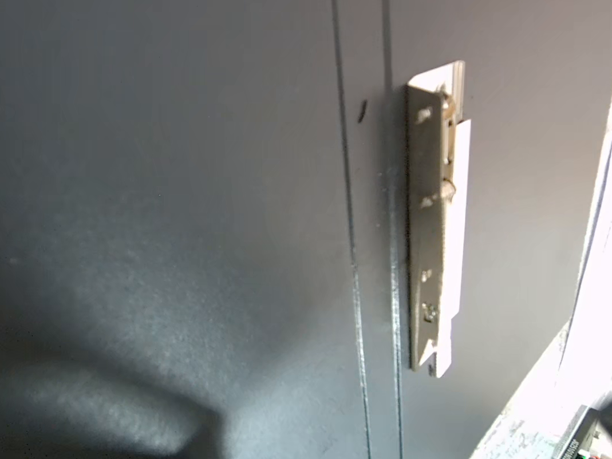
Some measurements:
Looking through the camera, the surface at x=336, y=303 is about 11.3 centimeters away.
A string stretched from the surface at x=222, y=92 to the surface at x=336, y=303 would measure 6.4 centimeters.
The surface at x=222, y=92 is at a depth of 7.5 centimeters.
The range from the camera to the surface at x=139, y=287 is 6.7 centimeters.
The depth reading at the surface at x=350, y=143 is 10.6 centimeters.
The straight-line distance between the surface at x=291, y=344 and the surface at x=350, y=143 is 5.1 centimeters.
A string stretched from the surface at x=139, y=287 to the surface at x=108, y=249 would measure 0.9 centimeters.
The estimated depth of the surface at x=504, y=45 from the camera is 15.7 centimeters.
